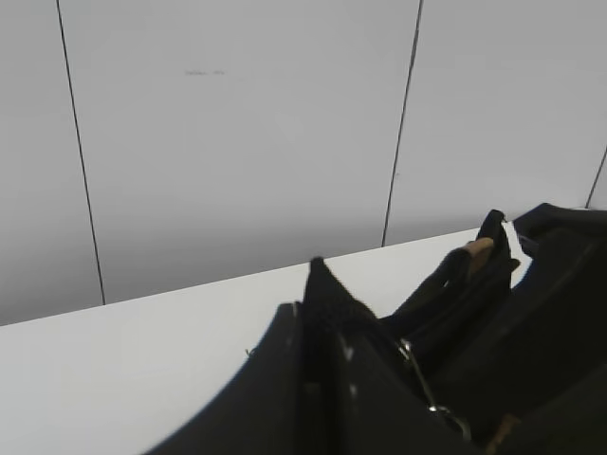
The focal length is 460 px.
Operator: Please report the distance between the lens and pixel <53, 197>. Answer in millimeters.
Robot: 512 mm.
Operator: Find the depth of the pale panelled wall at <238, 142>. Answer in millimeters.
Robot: 562 mm.
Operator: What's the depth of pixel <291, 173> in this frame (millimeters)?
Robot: 607 mm.
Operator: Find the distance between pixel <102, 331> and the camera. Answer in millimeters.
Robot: 484 mm.
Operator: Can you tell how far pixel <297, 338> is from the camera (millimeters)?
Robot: 96 mm.
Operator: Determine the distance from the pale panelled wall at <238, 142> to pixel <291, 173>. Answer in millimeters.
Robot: 84 mm.
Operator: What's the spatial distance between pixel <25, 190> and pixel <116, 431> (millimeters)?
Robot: 274 mm.
